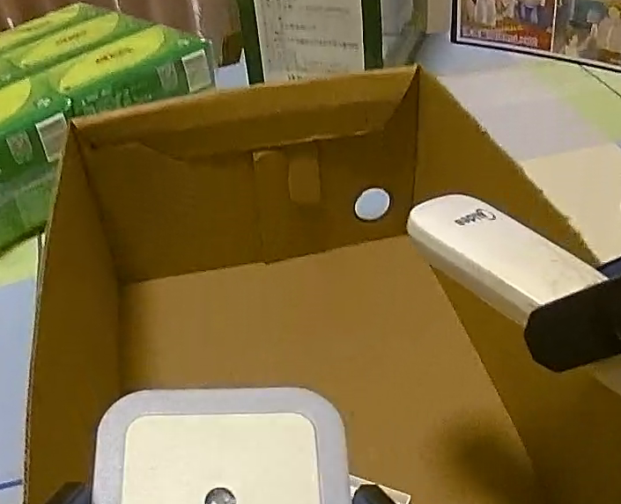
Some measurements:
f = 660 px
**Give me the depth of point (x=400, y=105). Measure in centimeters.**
39.2 centimeters

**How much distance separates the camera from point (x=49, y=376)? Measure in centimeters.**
21.9 centimeters

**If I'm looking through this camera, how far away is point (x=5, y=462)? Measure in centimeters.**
32.4 centimeters

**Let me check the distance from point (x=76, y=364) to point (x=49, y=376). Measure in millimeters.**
48 millimeters

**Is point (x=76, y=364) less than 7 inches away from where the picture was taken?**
No

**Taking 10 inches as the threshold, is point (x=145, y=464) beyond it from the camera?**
No

